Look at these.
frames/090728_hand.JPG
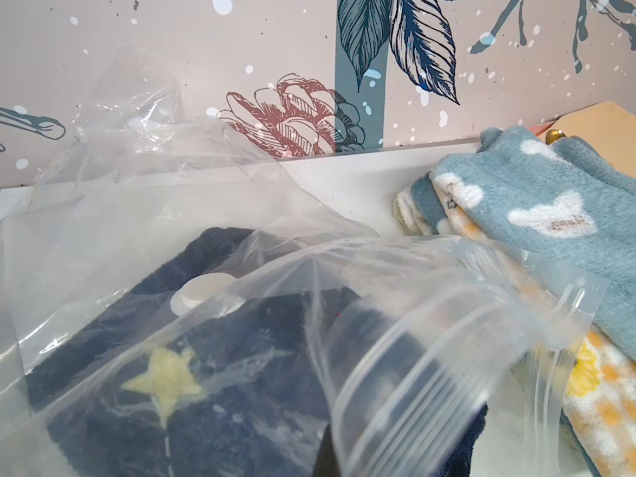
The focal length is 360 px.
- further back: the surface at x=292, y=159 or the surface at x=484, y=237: surface at x=292, y=159
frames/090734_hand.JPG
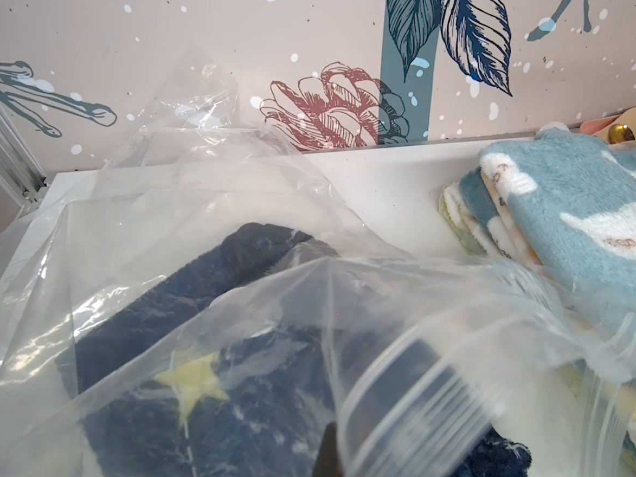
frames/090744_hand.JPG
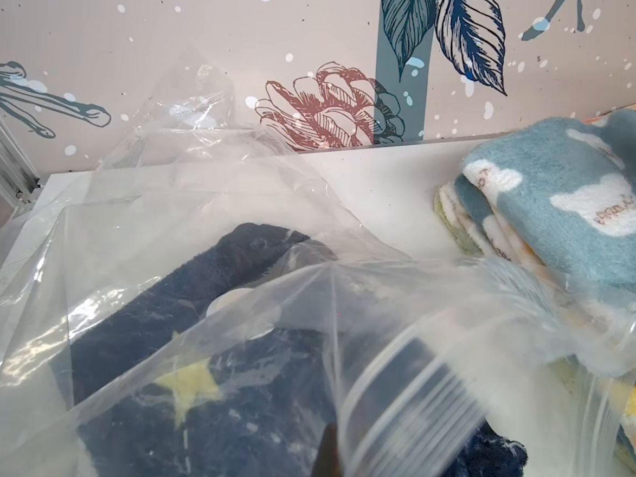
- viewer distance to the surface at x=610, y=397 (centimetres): 24.4
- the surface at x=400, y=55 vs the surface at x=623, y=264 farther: surface at x=400, y=55
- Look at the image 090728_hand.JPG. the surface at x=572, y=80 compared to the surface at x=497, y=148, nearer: surface at x=497, y=148
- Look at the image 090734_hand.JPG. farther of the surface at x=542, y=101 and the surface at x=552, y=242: surface at x=542, y=101
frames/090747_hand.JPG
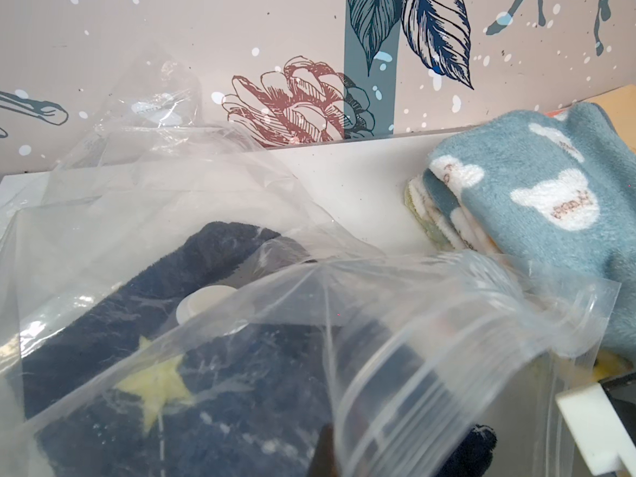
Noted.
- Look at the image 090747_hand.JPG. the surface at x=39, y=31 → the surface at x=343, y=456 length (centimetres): 57.1
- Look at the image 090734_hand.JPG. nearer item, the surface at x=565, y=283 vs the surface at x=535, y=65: surface at x=565, y=283
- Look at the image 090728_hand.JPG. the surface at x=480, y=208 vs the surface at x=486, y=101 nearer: surface at x=480, y=208
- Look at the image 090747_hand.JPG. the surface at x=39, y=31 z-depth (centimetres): 45.2
